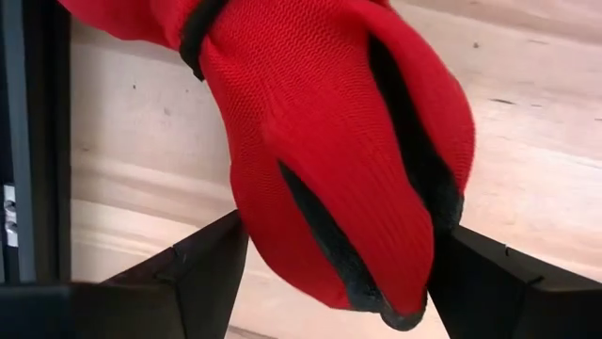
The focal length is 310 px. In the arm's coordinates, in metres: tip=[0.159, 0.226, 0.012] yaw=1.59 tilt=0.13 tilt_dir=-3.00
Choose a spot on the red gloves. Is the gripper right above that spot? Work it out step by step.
Red gloves: at (329, 141)
Spot straight below the gripper: (331, 225)
Gap right in the image ≈ -0.003 m
Gap up in the image ≈ 0.034 m
Image right, in the arm's axes = (cos(yaw), sin(yaw)) = (cos(1.59), sin(1.59)) = (-0.019, 1.000)
Image up, in the arm's axes = (-sin(yaw), cos(yaw)) = (-1.000, -0.019)
Move = gap right × image right + gap up × image up = -0.003 × (-0.019, 1.000) + 0.034 × (-1.000, -0.019) = (-0.034, -0.004) m
Target = tip + move = (0.159, 0.226) + (-0.034, -0.004) = (0.125, 0.222) m
Length of the move = √((-0.034)² + (-0.004)²) = 0.034 m
Lined up (within 0.02 m)? 0.034 ≥ 0.02, so no
